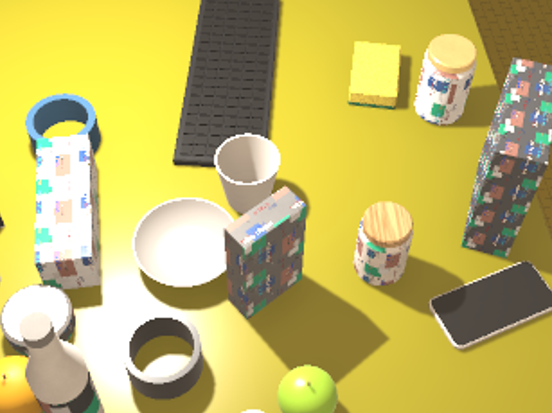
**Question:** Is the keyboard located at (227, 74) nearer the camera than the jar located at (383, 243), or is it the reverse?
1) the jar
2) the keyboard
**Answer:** 1

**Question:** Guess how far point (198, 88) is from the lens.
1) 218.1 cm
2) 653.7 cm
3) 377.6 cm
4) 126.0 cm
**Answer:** 4

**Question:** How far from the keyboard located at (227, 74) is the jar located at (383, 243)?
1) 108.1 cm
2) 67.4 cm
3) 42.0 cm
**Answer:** 3

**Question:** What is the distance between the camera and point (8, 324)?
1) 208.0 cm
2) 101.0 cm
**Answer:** 2

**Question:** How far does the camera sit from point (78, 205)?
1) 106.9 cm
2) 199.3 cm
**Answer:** 1

